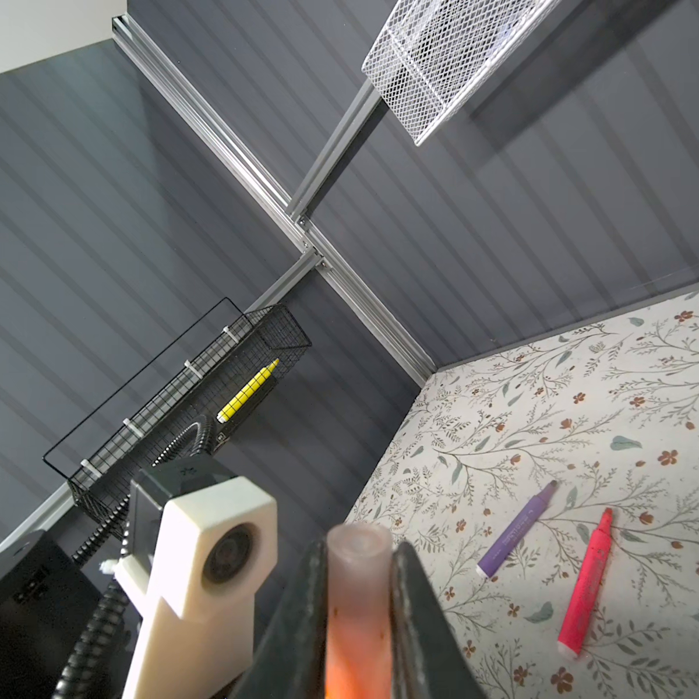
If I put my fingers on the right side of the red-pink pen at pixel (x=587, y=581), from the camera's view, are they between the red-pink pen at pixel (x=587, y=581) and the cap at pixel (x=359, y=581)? no
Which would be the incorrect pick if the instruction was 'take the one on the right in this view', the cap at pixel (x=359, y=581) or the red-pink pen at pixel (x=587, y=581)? the cap
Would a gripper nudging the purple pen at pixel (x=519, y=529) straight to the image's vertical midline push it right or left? left
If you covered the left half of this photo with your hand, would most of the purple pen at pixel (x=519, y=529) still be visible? yes
